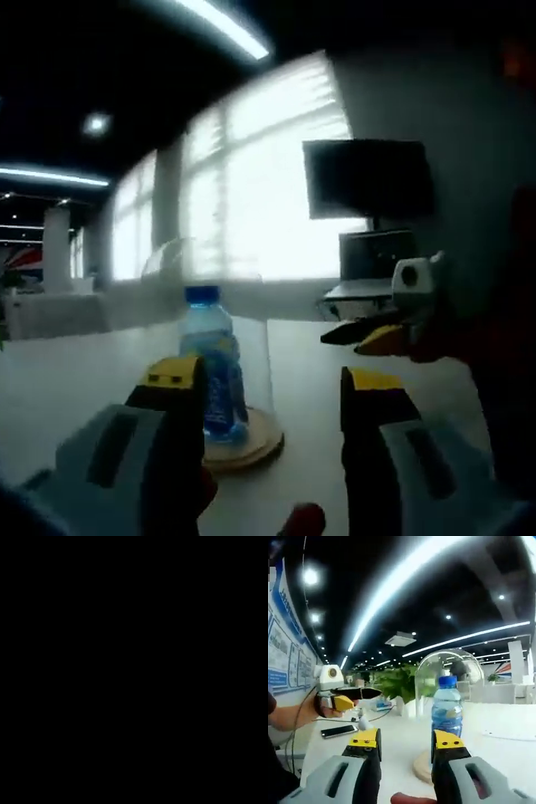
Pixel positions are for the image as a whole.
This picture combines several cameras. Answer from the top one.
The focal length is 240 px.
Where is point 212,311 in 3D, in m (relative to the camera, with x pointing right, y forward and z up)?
(-0.061, 0.252, -0.047)

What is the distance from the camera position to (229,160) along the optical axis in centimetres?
197.5

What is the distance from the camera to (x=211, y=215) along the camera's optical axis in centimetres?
210.0

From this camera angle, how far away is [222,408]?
23.8 cm

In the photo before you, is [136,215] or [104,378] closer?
[104,378]

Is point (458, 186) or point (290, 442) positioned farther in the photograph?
point (458, 186)

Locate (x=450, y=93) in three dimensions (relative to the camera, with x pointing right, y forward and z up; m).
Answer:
(1.123, 0.821, 1.087)

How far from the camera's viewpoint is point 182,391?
0.257ft

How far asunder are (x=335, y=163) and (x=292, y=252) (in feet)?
2.560

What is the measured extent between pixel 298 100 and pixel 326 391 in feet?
6.449

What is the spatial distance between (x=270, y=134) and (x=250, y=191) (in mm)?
511

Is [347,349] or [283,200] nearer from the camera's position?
[347,349]

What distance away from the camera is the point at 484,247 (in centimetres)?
82.8

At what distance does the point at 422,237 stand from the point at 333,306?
602 mm

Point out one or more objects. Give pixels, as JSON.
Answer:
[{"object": "white table", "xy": [53, 387]}, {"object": "clear glass dome cover", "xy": [253, 357]}, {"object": "stand before bright windows", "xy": [243, 178]}]

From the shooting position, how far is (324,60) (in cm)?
137.9

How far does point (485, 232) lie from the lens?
812 mm

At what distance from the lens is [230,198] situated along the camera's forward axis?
1.967 meters
